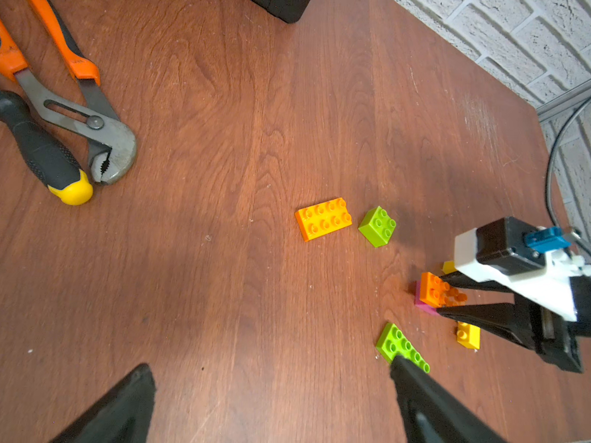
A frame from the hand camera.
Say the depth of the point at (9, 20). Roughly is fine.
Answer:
8 inches
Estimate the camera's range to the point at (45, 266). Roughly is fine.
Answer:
6 inches
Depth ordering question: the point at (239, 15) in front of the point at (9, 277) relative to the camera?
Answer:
no
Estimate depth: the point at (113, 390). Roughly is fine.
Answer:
3 inches
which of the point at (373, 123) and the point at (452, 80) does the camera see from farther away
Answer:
the point at (452, 80)
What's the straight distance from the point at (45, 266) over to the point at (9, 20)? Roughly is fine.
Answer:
8 inches
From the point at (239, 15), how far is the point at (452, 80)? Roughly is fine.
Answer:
18 inches
